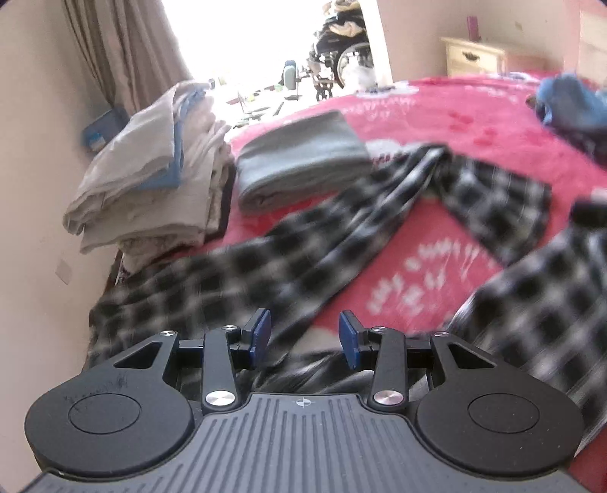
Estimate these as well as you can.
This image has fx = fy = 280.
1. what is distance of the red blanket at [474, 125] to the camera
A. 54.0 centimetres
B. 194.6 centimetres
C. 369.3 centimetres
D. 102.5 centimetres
A.
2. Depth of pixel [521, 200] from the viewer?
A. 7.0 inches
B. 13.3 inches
B.
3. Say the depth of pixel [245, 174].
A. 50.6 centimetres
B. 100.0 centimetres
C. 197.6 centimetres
A.
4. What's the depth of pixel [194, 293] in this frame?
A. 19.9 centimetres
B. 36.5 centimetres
B.
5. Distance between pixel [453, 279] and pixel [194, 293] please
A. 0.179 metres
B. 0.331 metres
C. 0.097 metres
B.
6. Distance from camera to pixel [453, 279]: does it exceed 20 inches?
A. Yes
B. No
B.
